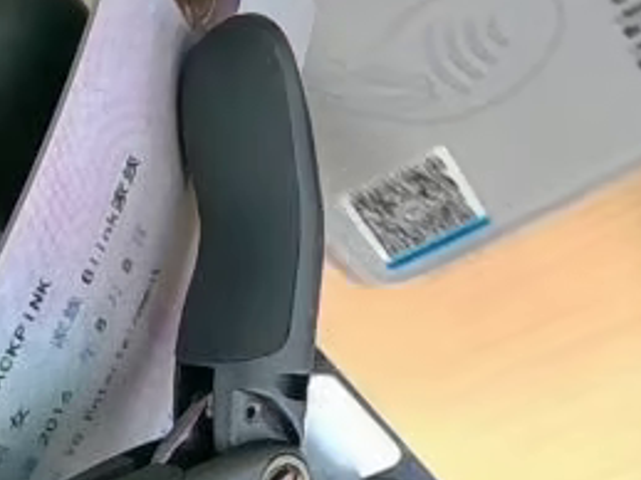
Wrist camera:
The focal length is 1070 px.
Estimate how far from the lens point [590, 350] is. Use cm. About 29.8 centimetres from the camera.
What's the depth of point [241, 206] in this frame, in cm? Its depth is about 13.1 centimetres.
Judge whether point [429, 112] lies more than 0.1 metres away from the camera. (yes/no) yes
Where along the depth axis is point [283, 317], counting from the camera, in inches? 5.1 inches.
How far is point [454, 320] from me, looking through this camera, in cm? Roughly 28.0 centimetres from the viewpoint.
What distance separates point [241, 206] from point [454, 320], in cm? Best guess: 15.7 centimetres.
